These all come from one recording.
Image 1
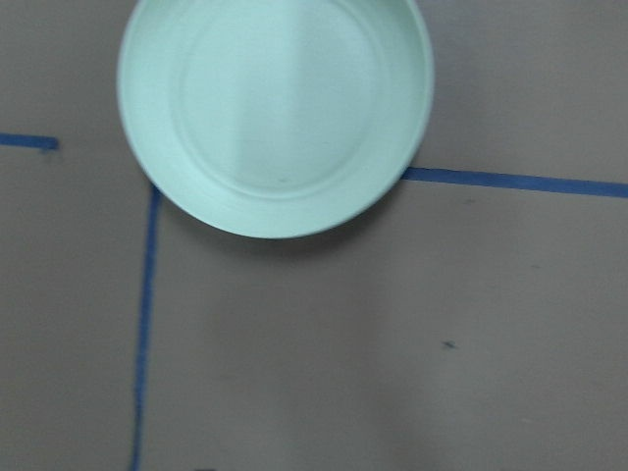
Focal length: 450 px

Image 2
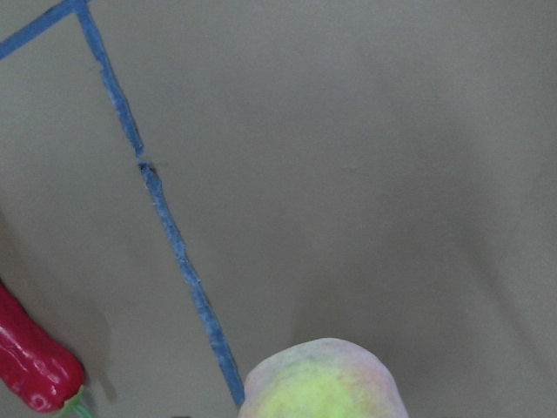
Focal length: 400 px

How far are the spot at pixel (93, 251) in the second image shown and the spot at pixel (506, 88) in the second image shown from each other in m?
0.247
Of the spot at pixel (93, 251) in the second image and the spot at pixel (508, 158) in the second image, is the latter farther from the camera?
No
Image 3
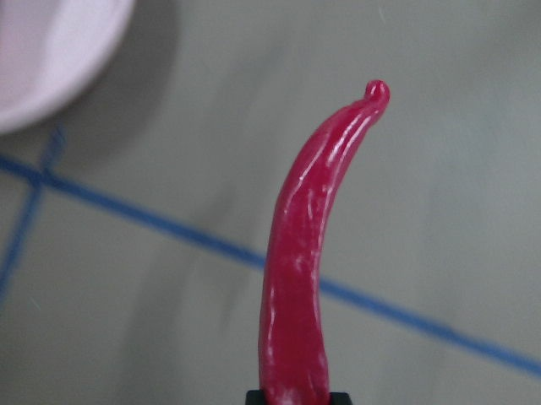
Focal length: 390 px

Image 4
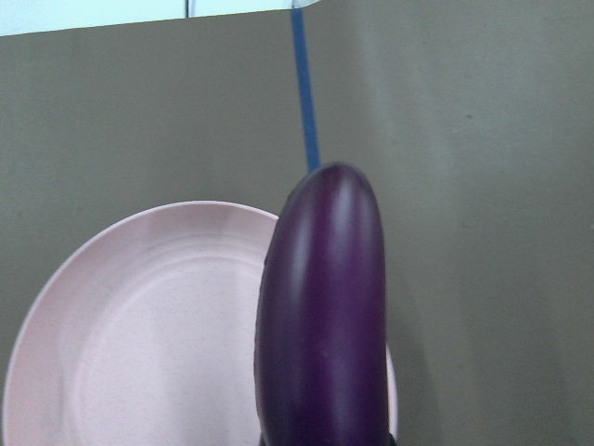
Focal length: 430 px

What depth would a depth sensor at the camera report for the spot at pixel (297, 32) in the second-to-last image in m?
0.290
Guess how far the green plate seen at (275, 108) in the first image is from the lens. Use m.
0.349
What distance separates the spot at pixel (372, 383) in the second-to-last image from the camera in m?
0.272
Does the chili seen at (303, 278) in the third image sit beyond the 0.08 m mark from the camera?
Yes
